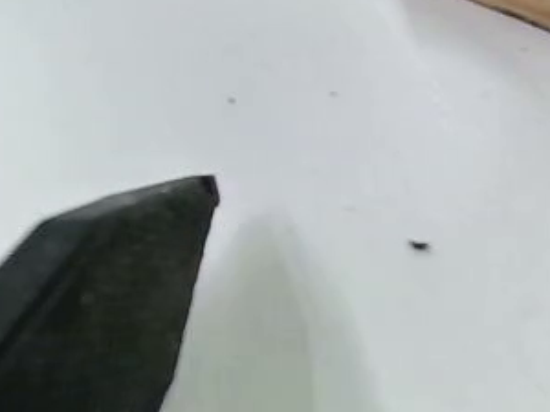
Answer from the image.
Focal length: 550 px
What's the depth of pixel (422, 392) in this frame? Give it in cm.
8.5
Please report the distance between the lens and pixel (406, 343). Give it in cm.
9.0
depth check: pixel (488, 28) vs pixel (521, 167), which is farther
pixel (488, 28)
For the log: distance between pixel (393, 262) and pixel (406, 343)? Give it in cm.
1.5
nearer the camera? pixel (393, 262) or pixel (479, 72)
pixel (393, 262)
